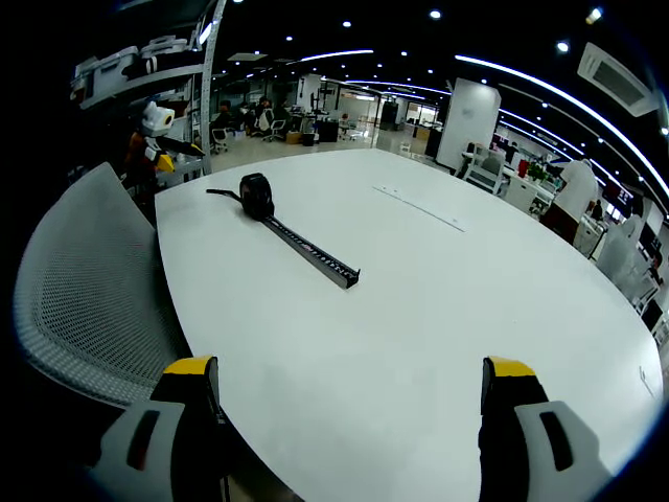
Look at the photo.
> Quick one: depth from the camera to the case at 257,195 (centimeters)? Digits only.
40.1
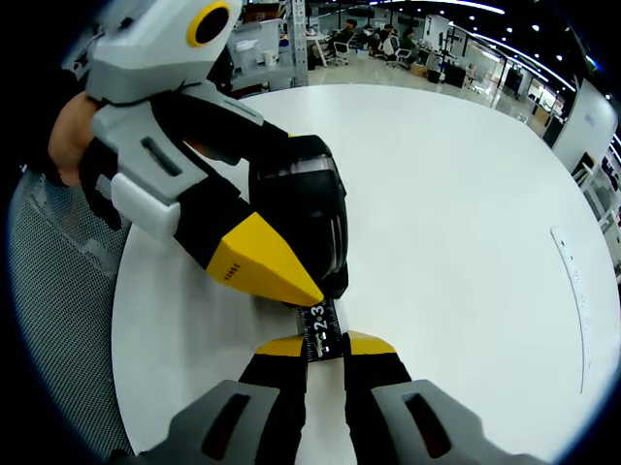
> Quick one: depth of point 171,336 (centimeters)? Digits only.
12.0
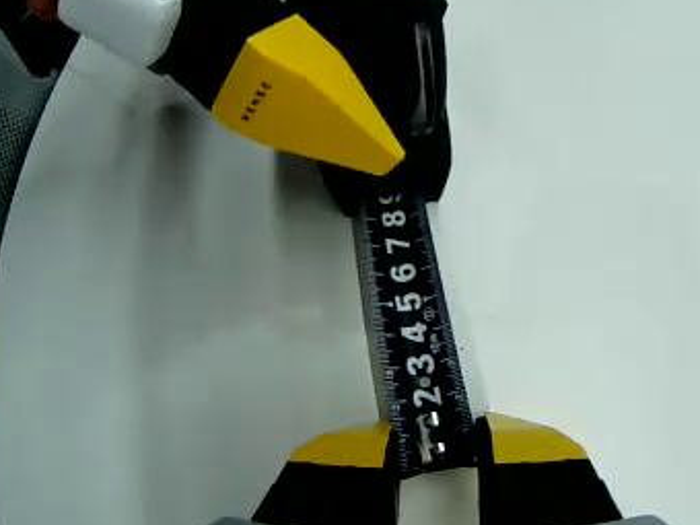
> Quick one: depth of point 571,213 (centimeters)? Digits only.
14.8
